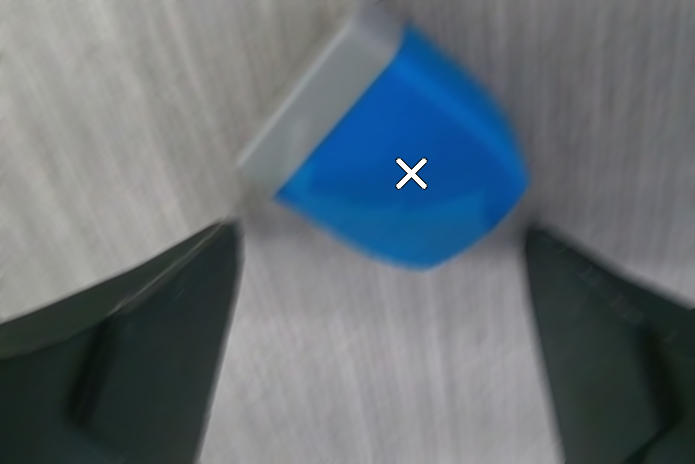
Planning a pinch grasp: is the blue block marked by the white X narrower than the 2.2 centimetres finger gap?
no

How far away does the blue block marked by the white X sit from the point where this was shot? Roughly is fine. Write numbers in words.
twelve centimetres

